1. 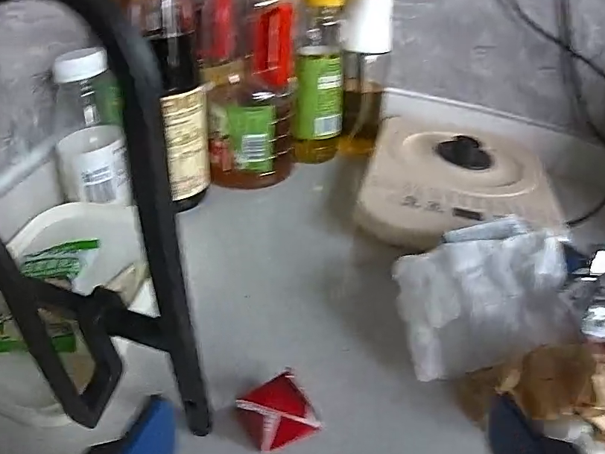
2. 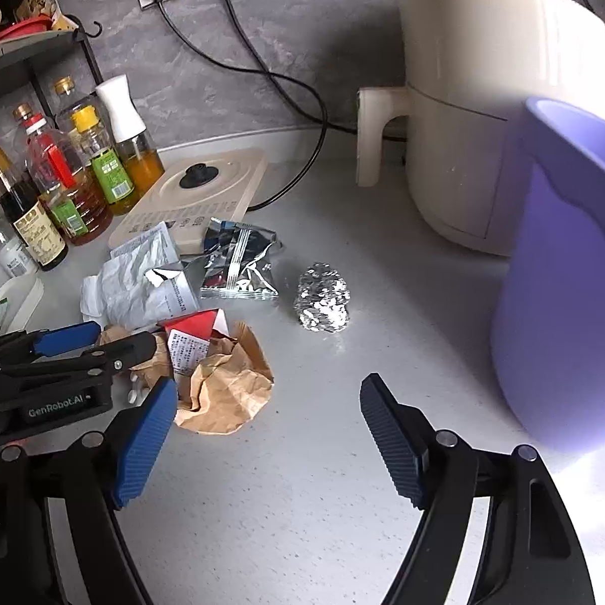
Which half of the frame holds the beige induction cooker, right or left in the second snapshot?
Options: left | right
left
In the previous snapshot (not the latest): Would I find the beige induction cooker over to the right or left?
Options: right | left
right
